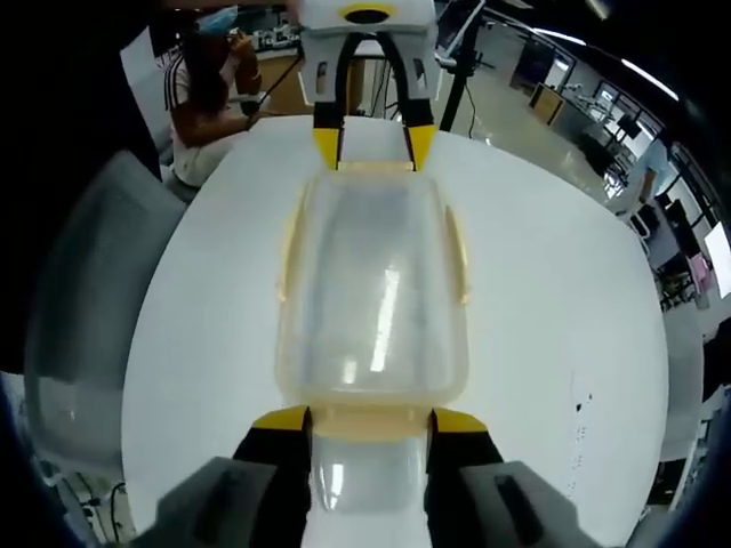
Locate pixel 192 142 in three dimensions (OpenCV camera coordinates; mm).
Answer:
(-637, -550, 570)

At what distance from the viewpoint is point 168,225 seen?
273 mm

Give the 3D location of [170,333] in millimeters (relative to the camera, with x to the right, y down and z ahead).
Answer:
(-225, 47, 205)

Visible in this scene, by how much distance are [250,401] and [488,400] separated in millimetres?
234

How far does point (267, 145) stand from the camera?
339 millimetres

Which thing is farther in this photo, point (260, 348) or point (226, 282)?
point (226, 282)

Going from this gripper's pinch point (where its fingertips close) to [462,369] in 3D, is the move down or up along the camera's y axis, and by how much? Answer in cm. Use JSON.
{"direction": "down", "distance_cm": 2.0}

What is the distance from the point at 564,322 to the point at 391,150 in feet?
1.23

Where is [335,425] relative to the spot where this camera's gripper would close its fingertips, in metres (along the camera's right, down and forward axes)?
(-0.028, 0.013, -0.018)

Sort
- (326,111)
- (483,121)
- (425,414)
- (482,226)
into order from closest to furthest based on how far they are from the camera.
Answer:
(425,414) < (326,111) < (482,226) < (483,121)

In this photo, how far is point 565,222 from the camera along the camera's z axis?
0.33 m

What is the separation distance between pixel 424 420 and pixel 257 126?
553 millimetres

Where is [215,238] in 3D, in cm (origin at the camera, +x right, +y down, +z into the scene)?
(-19.4, -7.0, 25.7)

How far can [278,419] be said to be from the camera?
0.291 feet

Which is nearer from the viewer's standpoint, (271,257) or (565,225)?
(271,257)

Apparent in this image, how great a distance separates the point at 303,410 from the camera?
0.10 metres

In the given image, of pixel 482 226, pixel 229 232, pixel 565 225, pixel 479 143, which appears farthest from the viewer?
pixel 479 143

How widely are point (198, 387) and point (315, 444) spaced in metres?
0.13

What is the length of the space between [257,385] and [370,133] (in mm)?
428

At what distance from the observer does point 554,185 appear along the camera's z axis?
0.38 meters

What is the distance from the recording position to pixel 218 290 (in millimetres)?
231

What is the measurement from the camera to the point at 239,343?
0.694 ft

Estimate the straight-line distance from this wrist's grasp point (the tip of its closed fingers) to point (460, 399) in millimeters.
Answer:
122

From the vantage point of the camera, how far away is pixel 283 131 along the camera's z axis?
35.9 centimetres

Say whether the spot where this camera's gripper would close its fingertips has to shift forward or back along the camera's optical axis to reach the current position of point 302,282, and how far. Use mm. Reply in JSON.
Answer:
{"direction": "forward", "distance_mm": 65}

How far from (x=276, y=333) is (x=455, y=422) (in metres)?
0.18

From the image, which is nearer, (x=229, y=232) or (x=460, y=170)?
(x=229, y=232)
